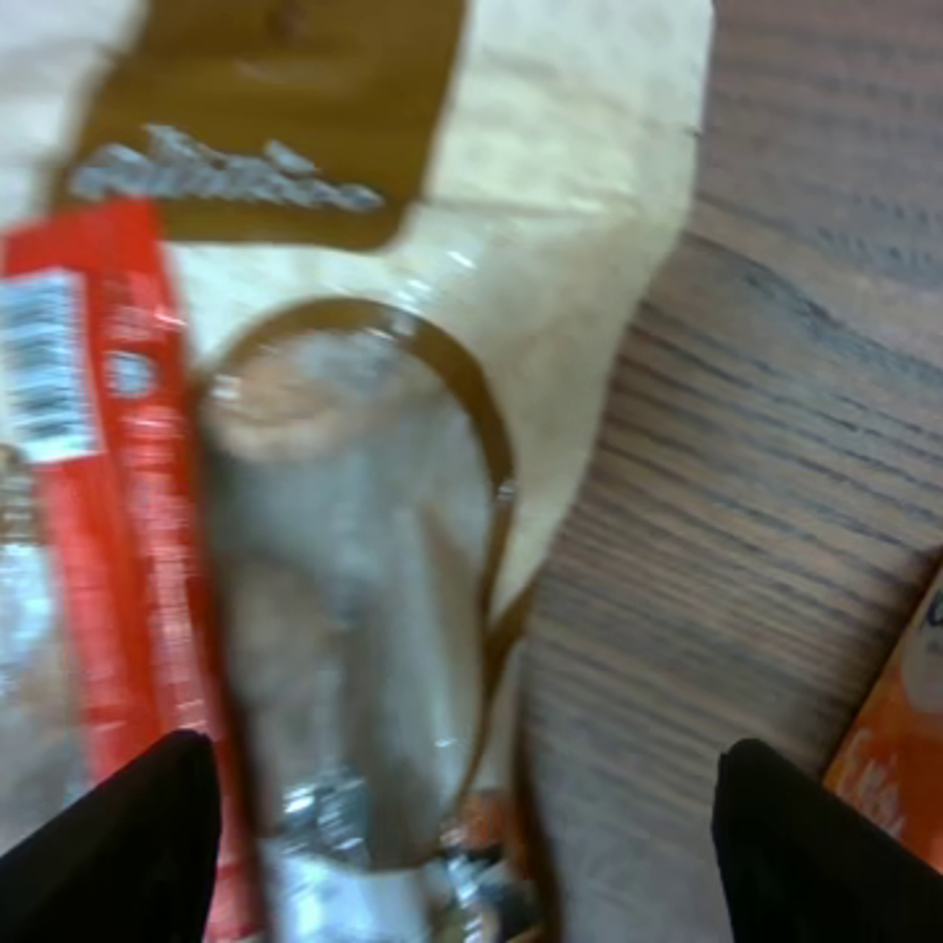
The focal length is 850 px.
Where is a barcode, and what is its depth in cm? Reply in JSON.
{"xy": [37, 299], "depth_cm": 14.4}
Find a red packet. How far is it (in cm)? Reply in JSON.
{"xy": [90, 315], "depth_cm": 14.3}
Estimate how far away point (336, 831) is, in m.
0.143
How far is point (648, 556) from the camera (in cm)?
16.1
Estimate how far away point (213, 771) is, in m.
0.093
